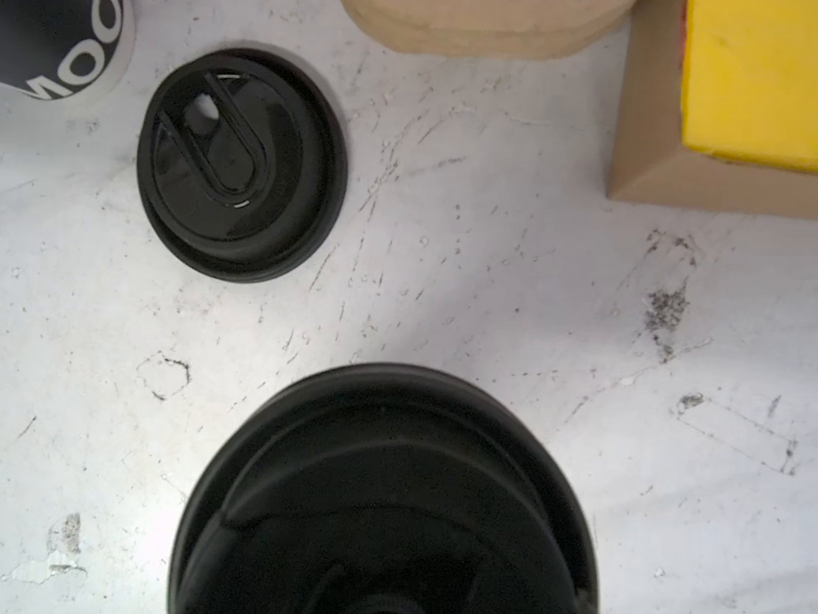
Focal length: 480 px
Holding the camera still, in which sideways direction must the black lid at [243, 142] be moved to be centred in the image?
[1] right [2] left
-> 1
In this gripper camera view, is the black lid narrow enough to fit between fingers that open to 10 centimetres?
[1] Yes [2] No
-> 1
